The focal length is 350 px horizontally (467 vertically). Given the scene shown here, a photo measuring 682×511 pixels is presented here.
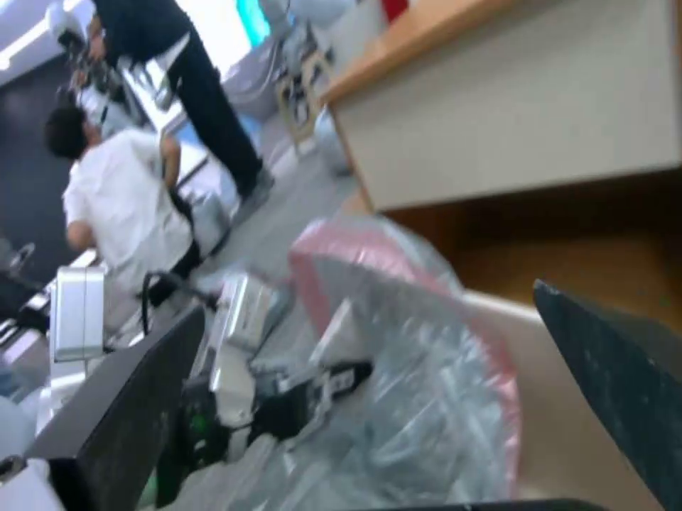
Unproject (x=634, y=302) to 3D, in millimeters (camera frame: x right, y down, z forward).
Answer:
(419, 51, 486)

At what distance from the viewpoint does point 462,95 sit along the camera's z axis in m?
0.380

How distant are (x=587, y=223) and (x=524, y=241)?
108 millimetres

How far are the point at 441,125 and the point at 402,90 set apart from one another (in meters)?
0.057

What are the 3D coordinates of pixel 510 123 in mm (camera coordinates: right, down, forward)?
(180, -106, 366)

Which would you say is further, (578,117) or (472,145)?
(472,145)

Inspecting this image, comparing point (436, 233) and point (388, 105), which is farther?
point (436, 233)

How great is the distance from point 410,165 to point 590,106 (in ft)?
0.678

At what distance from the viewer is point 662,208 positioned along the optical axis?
0.561 metres

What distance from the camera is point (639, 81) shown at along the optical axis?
0.291m

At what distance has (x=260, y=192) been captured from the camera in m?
2.461

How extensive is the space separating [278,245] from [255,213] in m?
0.710

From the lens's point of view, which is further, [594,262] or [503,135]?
[594,262]

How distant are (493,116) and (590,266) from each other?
34.0 centimetres

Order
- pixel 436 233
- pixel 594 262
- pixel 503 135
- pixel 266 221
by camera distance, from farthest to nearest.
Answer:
pixel 266 221 > pixel 436 233 > pixel 594 262 > pixel 503 135

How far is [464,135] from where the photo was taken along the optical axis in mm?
404

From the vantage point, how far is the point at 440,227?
736 mm

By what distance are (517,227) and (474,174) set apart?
374 mm

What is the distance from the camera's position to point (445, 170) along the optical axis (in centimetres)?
44.3

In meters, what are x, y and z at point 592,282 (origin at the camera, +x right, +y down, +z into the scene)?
(0.401, 0.032, 0.544)

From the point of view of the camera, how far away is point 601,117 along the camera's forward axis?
1.042 feet

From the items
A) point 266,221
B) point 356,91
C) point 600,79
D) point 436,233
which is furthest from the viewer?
point 266,221

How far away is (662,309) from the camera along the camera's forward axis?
1.510ft
